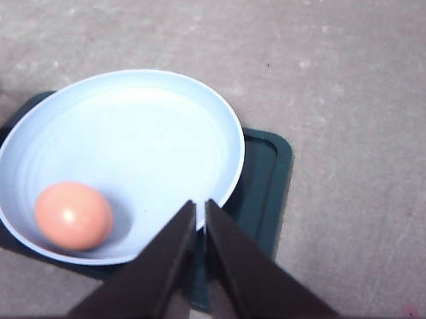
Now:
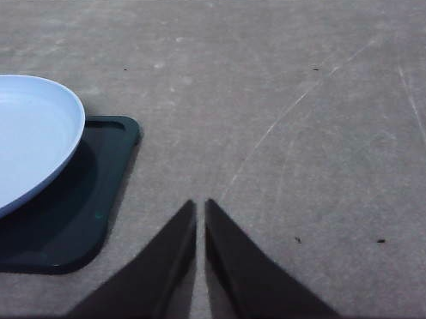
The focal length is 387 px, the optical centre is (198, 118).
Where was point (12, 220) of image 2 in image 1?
hidden
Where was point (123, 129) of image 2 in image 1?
[275, 150]
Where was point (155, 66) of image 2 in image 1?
[301, 65]
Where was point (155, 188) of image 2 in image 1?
[312, 232]
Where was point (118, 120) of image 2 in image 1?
[269, 138]
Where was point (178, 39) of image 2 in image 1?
[324, 29]
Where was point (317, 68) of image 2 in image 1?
out of view
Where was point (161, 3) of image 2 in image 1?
out of view
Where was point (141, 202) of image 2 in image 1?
[299, 248]
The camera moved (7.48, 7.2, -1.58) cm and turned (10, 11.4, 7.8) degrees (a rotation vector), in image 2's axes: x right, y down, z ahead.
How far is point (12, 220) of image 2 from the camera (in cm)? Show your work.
Match in image 1: hidden, so can't triangulate
Depth by eye ≈ 26.7 cm
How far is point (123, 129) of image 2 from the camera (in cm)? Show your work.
Match in image 1: (275, 150)
Lens distortion: small
With the camera's turn undone = (275, 150) rotated by (-10, -11.4, -7.8) degrees = (206, 213)
Shift in y = 213 − 129 = 84 px
Pixels from centre = 213 − 118 = 95 px
Depth = (focal length × move down − pixels from centre × move ahead) / shift = (387 × 7.2 − 95 × (-1.58)) / 84 = (2786.4 − (-150.1)) / 84 = 2936.5 / 84 = 35.0 cm
